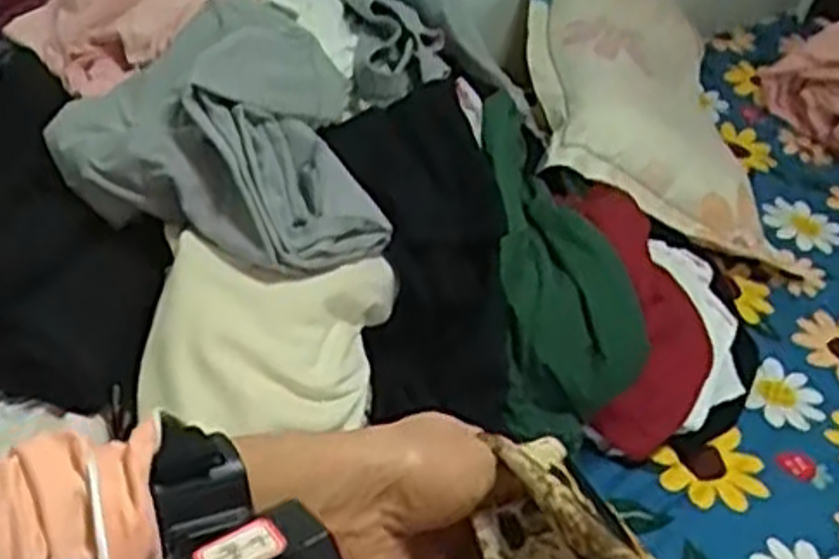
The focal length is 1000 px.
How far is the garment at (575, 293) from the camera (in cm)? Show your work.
Opposite edges: (504, 95), (534, 438)
Physical size ≈ 36.3 cm
Apparent size = √((534 − 504)² + (438 − 95)²) = 344 px
Depth = focal length × physical size / apparent size = 1000 × 36.3 / 344 = 105.5 cm
